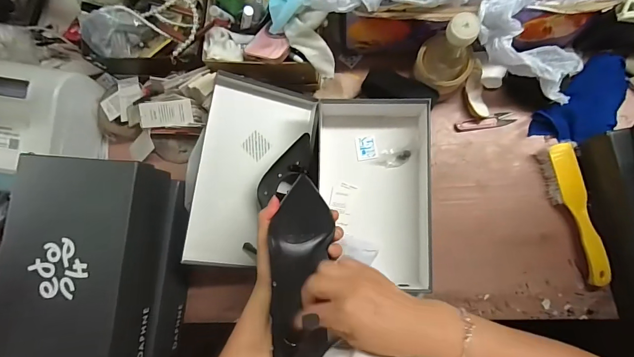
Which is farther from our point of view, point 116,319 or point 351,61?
point 351,61

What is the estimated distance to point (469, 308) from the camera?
56.9 cm

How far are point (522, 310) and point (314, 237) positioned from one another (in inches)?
15.90

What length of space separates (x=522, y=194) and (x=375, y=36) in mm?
363

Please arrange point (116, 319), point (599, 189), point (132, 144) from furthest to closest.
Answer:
1. point (132, 144)
2. point (599, 189)
3. point (116, 319)

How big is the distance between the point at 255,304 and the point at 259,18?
436mm

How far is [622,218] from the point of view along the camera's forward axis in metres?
0.500

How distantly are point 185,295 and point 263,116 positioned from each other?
13.53 inches

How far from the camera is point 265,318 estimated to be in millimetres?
379

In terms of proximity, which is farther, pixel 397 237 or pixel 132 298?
pixel 397 237

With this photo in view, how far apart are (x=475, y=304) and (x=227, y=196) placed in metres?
0.445

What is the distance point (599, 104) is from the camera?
21.90 inches

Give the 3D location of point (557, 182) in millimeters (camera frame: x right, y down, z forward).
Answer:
(388, 7, 555)

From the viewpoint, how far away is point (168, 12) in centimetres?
57.5

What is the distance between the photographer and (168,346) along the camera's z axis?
56.6cm

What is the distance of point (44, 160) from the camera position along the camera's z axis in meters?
0.475

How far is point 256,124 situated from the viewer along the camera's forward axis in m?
0.592

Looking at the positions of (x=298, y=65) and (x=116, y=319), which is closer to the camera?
(x=116, y=319)

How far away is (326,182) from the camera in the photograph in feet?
2.004

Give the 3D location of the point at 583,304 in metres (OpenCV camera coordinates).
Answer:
(0.425, 0.201, 0.550)

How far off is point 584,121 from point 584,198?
0.126 m

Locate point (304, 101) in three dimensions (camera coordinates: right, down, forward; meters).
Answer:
(-0.022, -0.136, 0.613)

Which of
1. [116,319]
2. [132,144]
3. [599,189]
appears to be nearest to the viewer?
[116,319]
